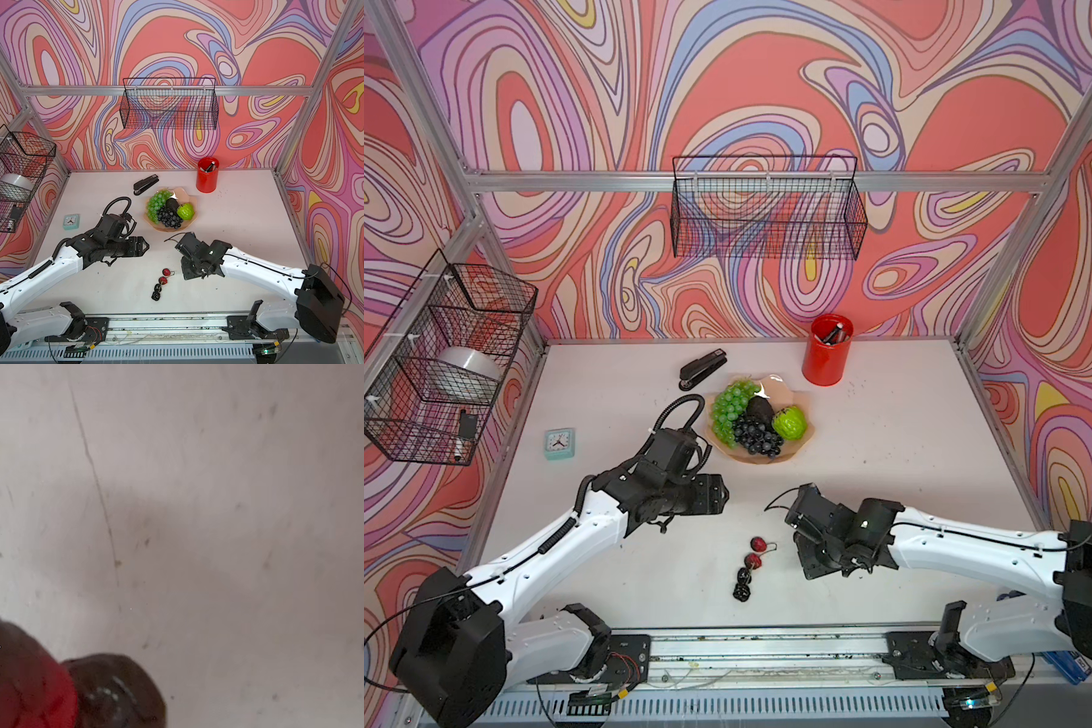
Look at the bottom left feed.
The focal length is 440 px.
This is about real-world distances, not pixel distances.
How far from the spot at pixel (x=198, y=394) is the spot at pixel (x=340, y=612)? -> around 6.6 cm
Depth estimate for the spot at pixel (x=16, y=578), please. -> around 11.8 cm
Checking: how far is the spot at pixel (x=276, y=500) from my camera right now? -> around 13.2 cm
